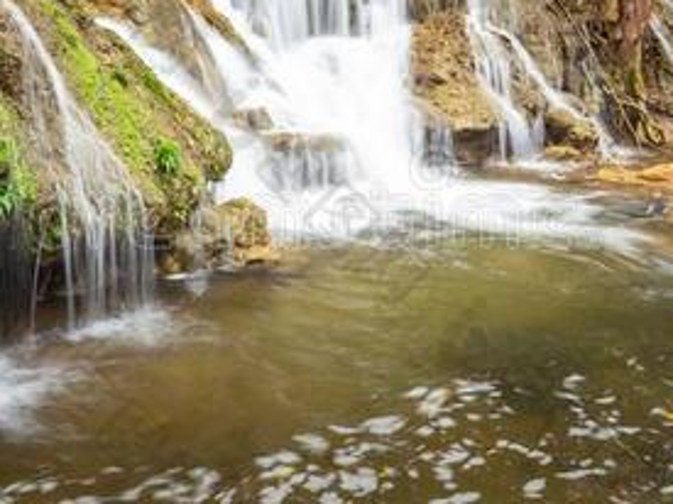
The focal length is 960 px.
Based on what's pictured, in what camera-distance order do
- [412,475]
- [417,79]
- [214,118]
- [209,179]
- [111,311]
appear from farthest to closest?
[417,79] > [214,118] > [209,179] > [111,311] > [412,475]

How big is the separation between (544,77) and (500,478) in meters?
9.96

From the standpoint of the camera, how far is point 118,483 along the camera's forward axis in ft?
13.6

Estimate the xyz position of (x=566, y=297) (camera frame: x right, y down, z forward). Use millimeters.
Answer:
(1567, 301, 6608)

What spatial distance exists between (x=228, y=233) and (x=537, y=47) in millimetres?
7800

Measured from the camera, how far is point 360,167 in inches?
404

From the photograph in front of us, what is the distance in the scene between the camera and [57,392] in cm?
505

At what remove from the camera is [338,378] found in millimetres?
5267

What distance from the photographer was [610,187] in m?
10.1

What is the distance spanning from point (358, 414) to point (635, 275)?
318cm

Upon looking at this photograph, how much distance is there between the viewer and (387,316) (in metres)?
6.21

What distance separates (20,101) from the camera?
6.22 m

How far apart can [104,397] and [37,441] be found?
0.52 m

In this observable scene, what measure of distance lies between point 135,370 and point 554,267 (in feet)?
11.2

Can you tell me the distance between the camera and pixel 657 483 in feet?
13.7

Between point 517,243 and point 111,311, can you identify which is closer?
point 111,311

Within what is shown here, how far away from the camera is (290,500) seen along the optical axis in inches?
158

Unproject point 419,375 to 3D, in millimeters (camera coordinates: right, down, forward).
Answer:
(451, 667, 5293)

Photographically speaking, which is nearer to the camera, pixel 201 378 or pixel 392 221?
pixel 201 378

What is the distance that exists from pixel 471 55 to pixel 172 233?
22.7 feet

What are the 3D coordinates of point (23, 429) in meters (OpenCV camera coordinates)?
(-1.51, 0.85, 4.64)

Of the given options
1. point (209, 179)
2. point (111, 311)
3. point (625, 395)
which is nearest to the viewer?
point (625, 395)
